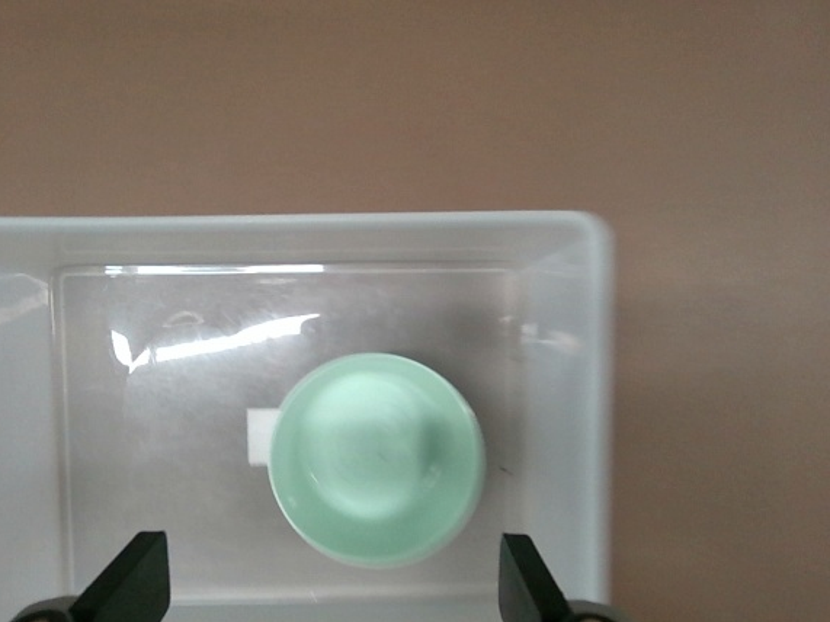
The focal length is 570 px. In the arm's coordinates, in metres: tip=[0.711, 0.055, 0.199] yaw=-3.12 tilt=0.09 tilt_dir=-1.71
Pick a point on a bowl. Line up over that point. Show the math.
Bowl: at (377, 459)
Spot straight below the gripper: (350, 451)
Error right in the picture ~ 0.017 m
Error up in the picture ~ -0.006 m
Picture right, in the arm's axes = (cos(yaw), sin(yaw)) = (cos(-3.12), sin(-3.12)) = (-1.000, -0.022)
Picture up, in the arm's axes = (-sin(yaw), cos(yaw)) = (0.022, -1.000)
Move = error right * picture right + error up * picture up = 0.017 * (-1.000, -0.022) + (-0.006) * (0.022, -1.000) = (-0.017, 0.006) m
New position = tip + move = (0.711, 0.055) + (-0.017, 0.006) = (0.694, 0.061) m
Length of the move = sqrt((-0.017)**2 + 0.006**2) = 0.018 m
Lined up to begin with (within 0.02 m)? 0.018 < 0.02, so yes
